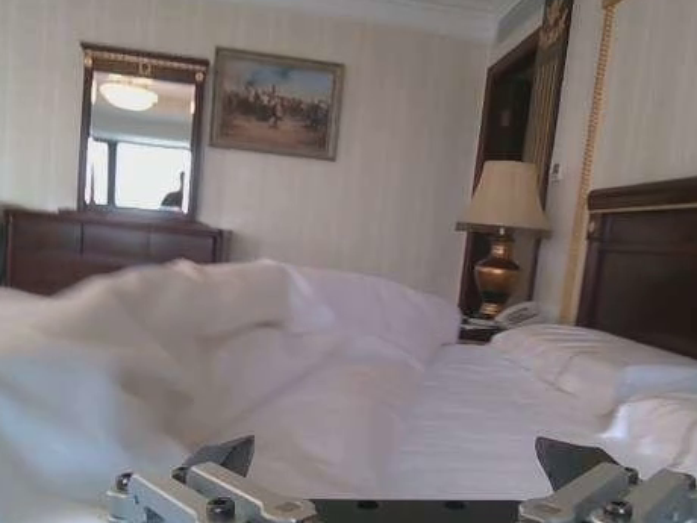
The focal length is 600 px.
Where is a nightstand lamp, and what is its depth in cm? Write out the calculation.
Position in the image: (505, 205)
Edges: (489, 161), (516, 281)
Apparent size = √((516 - 489)² + (281 - 161)²) = 123 px
Actual size ≈ 55.4 cm
Distance = focal length × actual size / apparent size = 600 × 55.4 / 123 = 270.2 cm
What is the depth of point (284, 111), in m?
3.73
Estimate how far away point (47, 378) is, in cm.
28.3
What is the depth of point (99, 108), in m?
3.56
